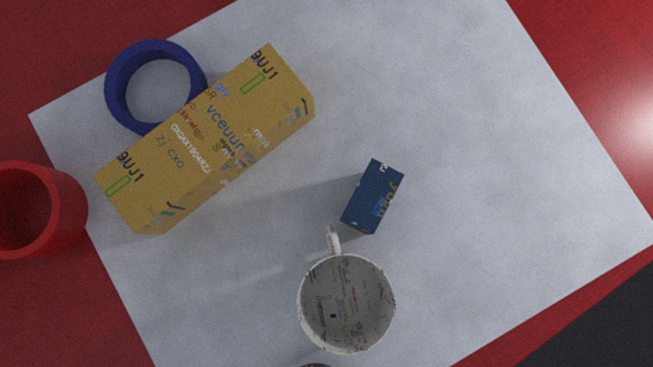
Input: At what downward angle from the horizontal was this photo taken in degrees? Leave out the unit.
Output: 83
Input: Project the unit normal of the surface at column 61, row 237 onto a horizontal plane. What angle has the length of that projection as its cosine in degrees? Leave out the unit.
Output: 0
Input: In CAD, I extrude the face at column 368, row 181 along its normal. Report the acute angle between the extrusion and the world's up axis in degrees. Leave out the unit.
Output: 0
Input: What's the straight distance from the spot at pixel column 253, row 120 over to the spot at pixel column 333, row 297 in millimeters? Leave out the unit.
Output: 186
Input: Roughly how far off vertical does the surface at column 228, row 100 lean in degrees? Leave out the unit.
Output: 90
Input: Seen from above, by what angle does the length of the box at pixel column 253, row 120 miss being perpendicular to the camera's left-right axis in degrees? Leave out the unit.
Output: 53
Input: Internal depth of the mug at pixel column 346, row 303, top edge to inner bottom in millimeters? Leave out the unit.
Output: 74
